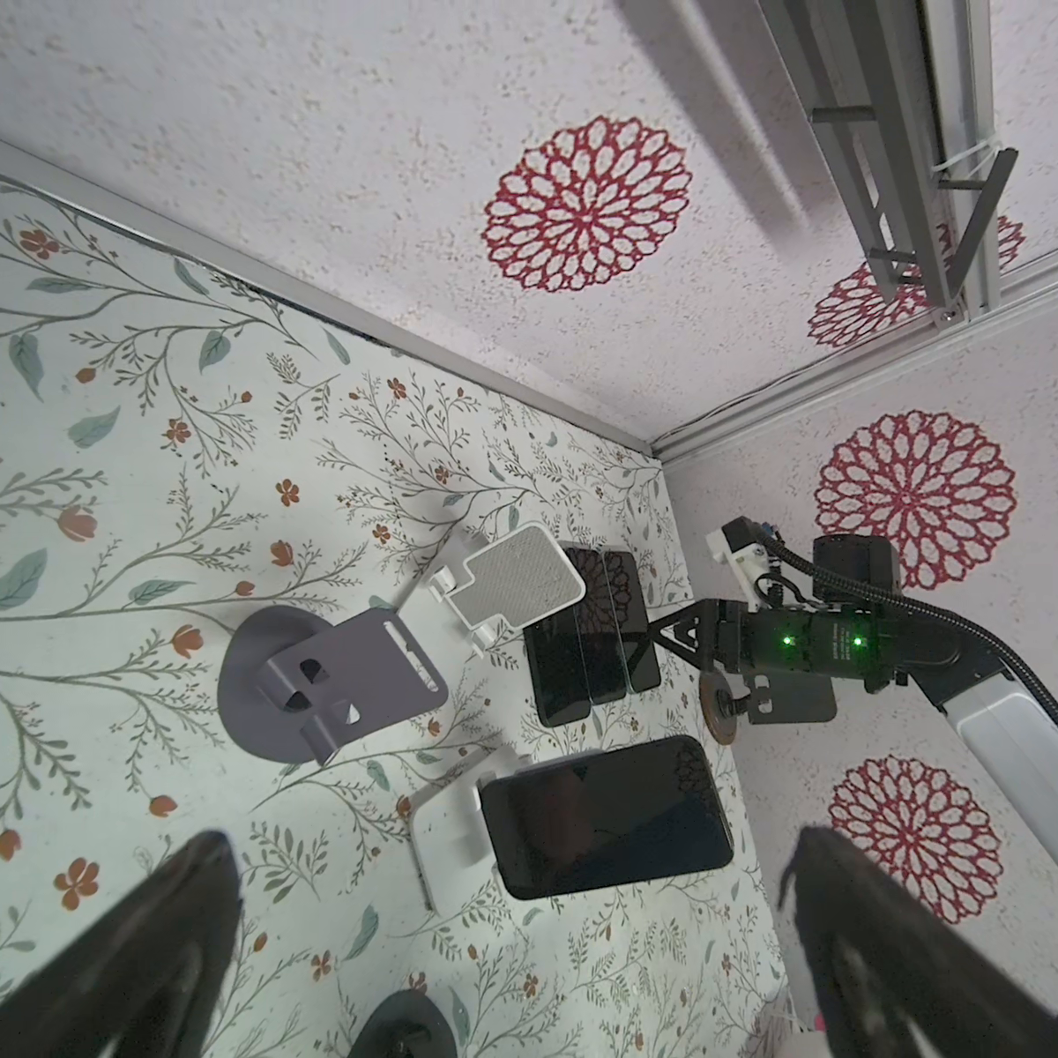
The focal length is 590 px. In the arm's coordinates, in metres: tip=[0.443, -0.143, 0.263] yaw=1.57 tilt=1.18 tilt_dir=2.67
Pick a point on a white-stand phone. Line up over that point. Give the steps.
White-stand phone: at (611, 816)
Spot straight below the gripper: (53, 873)
Offset right in the picture ≈ 0.248 m
Offset up in the picture ≈ 0.025 m
Picture right, in the arm's axes = (cos(yaw), sin(yaw)) = (cos(1.57), sin(1.57)) = (0.001, 1.000)
Picture up, in the arm's axes = (-sin(yaw), cos(yaw)) = (-1.000, 0.001)
Move = offset right × picture right + offset up × picture up = 0.248 × (0.001, 1.000) + 0.025 × (-1.000, 0.001) = (-0.025, 0.248) m
Target = tip + move = (0.443, -0.143) + (-0.025, 0.248) = (0.418, 0.105) m
Distance to move = √((-0.025)² + 0.248²) = 0.249 m
Lined up already (within 0.02 m)? 0.249 ≥ 0.02, so no
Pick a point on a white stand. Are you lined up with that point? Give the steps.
White stand: at (450, 834)
Spot straight below the gripper: (53, 873)
Offset right in the picture ≈ 0.213 m
Offset up in the picture ≈ 0.019 m
Picture right, in the arm's axes = (cos(yaw), sin(yaw)) = (cos(1.57), sin(1.57)) = (0.001, 1.000)
Picture up, in the arm's axes = (-sin(yaw), cos(yaw)) = (-1.000, 0.001)
Move = offset right × picture right + offset up × picture up = 0.213 × (0.001, 1.000) + 0.019 × (-1.000, 0.001) = (-0.019, 0.213) m
Target = tip + move = (0.443, -0.143) + (-0.019, 0.213) = (0.424, 0.070) m
Distance to move = √((-0.019)² + 0.213²) = 0.214 m
Lined up (within 0.02 m)? 0.214 ≥ 0.02, so no
